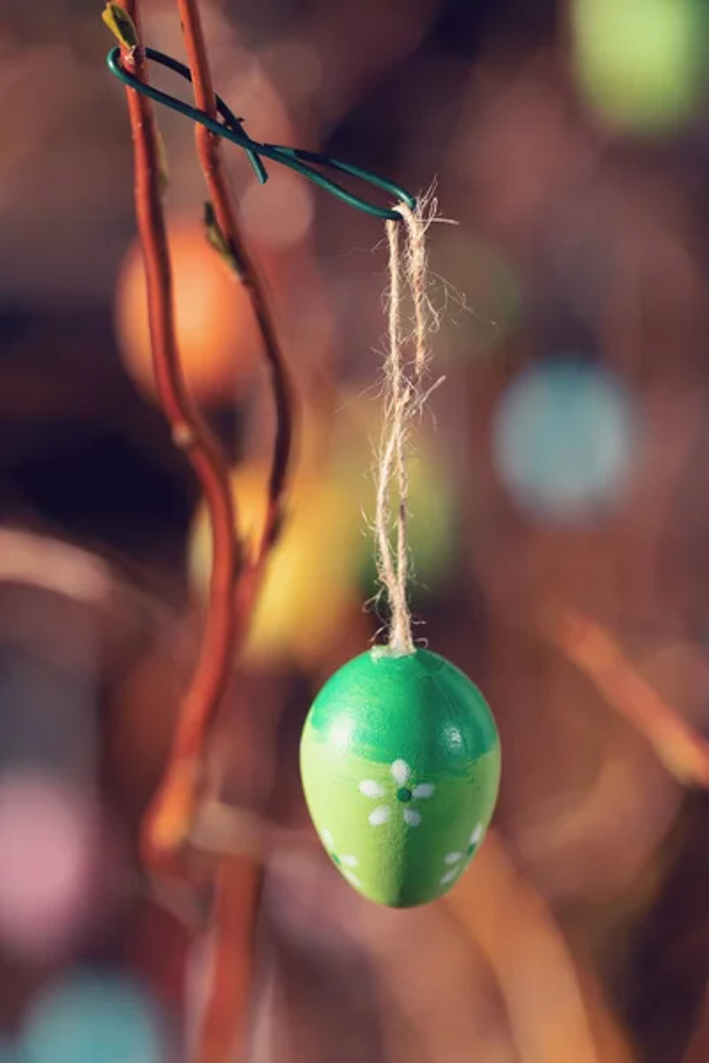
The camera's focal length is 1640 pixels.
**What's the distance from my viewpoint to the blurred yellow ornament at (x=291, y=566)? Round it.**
The camera is 36 cm from the blurred yellow ornament at (x=291, y=566).

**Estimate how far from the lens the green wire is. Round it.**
It's 22 cm away.

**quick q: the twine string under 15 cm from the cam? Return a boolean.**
false

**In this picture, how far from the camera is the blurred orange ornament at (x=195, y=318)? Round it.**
Depth: 38 cm.

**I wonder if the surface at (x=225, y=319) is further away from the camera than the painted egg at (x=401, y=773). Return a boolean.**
true

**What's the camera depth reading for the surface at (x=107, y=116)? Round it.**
48 cm.

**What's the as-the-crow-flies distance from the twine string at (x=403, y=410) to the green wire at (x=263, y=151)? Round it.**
About 4 cm, straight-line.

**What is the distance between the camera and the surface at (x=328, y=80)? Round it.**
Close to 48 cm.

